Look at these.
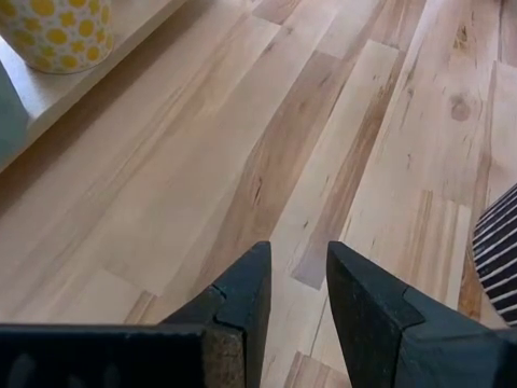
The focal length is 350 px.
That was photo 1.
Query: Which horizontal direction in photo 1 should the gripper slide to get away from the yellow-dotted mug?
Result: right
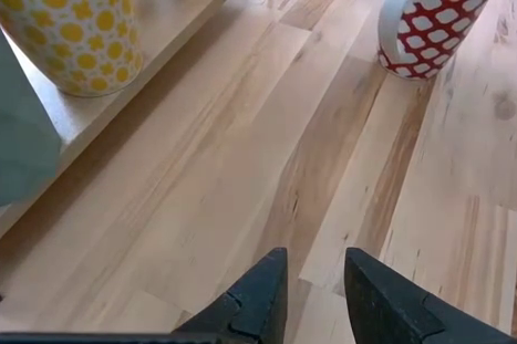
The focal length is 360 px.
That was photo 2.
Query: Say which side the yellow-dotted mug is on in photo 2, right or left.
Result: left
